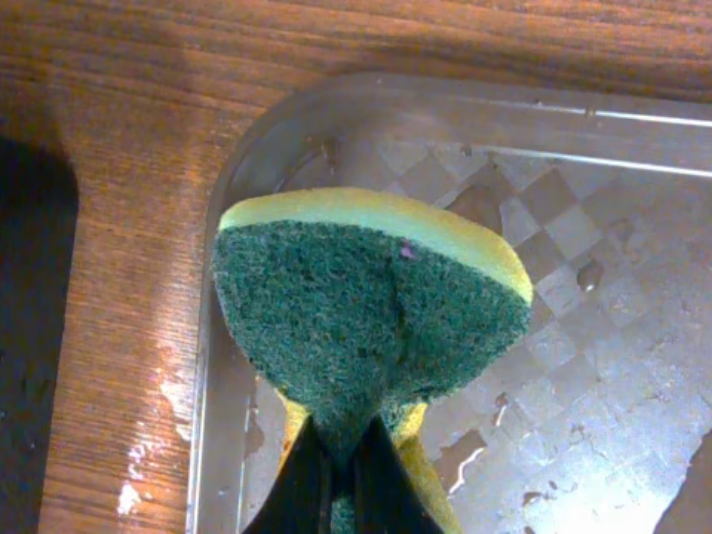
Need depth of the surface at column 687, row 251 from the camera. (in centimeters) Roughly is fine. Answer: 14 cm
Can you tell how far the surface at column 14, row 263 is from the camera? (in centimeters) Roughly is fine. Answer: 14 cm
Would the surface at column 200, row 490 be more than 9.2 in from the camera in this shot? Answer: no
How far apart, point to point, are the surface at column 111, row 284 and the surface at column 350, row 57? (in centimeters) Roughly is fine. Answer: 11 cm
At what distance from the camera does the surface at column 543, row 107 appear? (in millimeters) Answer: 136 mm
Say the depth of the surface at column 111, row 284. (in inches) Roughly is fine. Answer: 7 in
